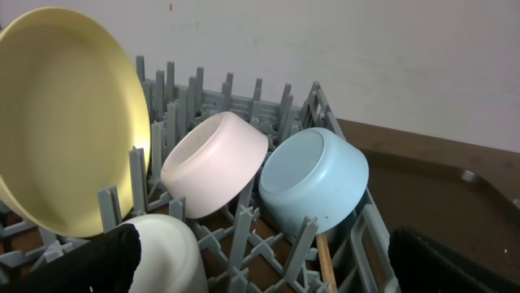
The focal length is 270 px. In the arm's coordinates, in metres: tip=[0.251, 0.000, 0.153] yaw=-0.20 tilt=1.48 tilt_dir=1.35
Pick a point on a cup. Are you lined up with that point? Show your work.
Cup: pixel (166, 256)
Spot straight below the gripper: below the image
Error right in the image ≈ -0.040 m
Error up in the image ≈ 0.027 m
Image right, in the arm's axes = (cos(yaw), sin(yaw)) = (cos(-0.20), sin(-0.20)) = (0.980, -0.199)
Image up, in the arm's axes = (-sin(yaw), cos(yaw)) = (0.199, 0.980)
Move = error right × image right + error up × image up = -0.040 × (0.980, -0.199) + 0.027 × (0.199, 0.980) = (-0.034, 0.034) m
New position = tip + move = (0.251, 0.000) + (-0.034, 0.034) = (0.217, 0.034) m
Distance to move = √((-0.034)² + 0.034²) = 0.048 m
Lined up (within 0.02 m)? 0.048 ≥ 0.02, so no
